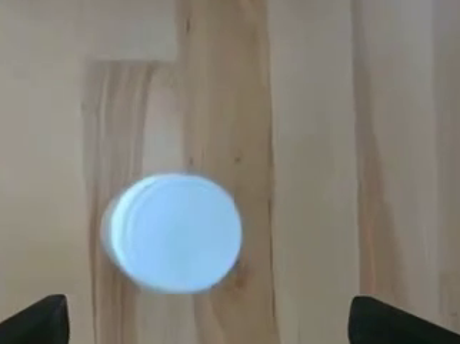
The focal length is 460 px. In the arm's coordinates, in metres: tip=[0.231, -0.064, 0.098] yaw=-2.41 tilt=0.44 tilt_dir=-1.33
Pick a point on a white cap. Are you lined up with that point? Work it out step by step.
White cap: pixel (172, 231)
Spot straight below the gripper: (178, 301)
Error right in the picture ≈ -0.002 m
Error up in the picture ≈ 0.022 m
Picture right, in the arm's axes = (cos(yaw), sin(yaw)) = (cos(-2.41), sin(-2.41)) = (-0.744, -0.668)
Picture up, in the arm's axes = (-sin(yaw), cos(yaw)) = (0.668, -0.744)
Move = error right × picture right + error up × picture up = -0.002 × (-0.744, -0.668) + 0.022 × (0.668, -0.744) = (0.016, -0.015) m
Target = tip + move = (0.231, -0.064) + (0.016, -0.015) = (0.247, -0.079) m
Distance to move = √(0.016² + (-0.015)²) = 0.022 m
Lined up (within 0.02 m)? 0.022 ≥ 0.02, so no
